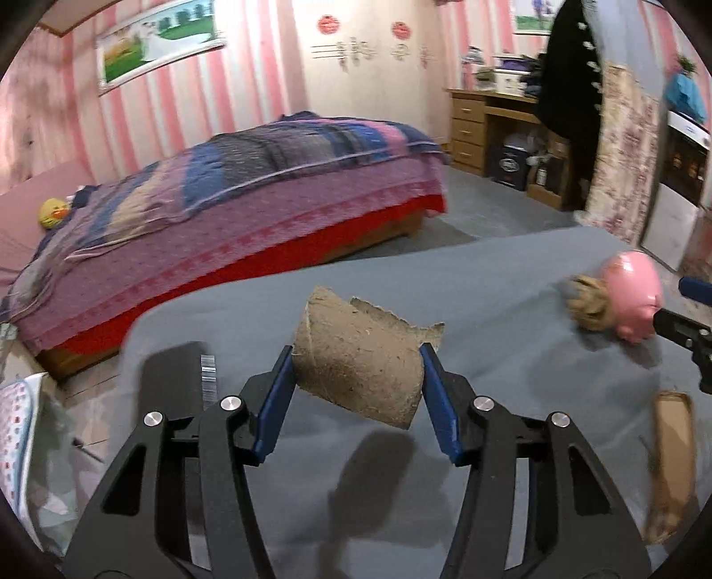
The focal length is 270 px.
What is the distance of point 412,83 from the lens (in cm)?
212.9

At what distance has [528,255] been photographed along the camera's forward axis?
276mm

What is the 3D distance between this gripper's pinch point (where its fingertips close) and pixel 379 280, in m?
0.148

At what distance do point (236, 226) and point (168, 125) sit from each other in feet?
6.937

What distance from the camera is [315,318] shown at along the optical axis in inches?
4.47

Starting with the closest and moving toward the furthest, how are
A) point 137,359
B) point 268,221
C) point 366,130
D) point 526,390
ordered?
point 526,390
point 137,359
point 268,221
point 366,130

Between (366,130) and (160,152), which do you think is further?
(160,152)

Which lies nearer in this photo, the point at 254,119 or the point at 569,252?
the point at 569,252

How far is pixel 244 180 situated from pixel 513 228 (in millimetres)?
1329

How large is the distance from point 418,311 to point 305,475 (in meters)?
0.158

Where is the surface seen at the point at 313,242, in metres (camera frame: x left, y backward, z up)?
(0.158, -0.998, 0.149)

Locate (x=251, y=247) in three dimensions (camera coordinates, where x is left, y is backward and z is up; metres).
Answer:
(0.356, -0.889, 0.122)

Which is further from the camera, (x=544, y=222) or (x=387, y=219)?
(x=544, y=222)

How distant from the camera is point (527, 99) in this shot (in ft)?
4.108

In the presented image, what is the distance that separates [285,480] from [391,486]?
66mm

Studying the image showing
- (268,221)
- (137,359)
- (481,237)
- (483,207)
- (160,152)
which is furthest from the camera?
(160,152)

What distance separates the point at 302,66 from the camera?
1677 millimetres

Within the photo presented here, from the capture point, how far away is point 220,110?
78.85 inches

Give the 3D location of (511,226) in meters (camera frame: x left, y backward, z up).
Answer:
(-0.854, -1.323, 0.314)

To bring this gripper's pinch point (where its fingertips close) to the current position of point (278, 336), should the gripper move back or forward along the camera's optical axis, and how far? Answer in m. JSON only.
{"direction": "forward", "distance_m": 0.096}

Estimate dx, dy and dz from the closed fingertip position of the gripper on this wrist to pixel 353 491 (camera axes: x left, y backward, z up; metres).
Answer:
(0.001, 0.000, -0.090)

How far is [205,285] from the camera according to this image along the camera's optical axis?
0.865 meters

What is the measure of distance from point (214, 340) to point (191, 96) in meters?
2.745

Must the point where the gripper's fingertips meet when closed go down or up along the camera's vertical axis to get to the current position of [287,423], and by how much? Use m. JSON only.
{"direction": "down", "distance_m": 0.062}

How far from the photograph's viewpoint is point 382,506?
0.122 m

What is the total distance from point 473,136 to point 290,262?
1.845m

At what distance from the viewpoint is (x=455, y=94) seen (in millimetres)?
1778
